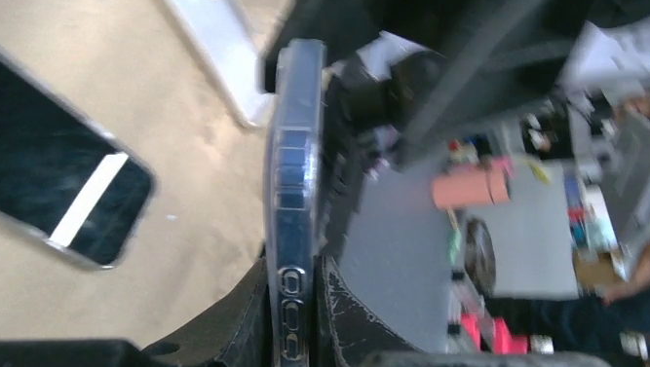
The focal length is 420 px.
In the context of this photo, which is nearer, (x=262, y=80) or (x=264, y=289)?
(x=264, y=289)

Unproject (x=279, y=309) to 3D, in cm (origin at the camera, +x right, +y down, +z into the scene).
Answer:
(-1.1, 3.0, 9.9)

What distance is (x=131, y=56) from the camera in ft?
0.97

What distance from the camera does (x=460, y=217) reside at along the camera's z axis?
930 mm

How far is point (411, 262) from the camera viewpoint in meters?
0.69

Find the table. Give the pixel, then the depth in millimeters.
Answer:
(182,259), 308 millimeters

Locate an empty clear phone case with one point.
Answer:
[211,35]

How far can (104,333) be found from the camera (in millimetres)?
249

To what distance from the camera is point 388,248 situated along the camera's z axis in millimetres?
614

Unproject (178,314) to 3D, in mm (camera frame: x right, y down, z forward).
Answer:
(-106, 95, 297)

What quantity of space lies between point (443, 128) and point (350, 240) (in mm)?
405

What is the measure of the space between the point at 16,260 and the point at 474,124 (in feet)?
0.77

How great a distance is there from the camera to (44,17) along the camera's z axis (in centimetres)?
24.7

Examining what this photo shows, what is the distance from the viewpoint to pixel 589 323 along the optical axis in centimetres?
112.9

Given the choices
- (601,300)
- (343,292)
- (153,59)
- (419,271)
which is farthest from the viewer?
(601,300)

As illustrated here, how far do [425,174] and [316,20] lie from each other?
2.277 ft

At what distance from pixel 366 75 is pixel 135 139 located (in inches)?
15.75

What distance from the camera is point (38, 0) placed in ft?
0.81

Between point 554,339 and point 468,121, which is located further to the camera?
point 554,339
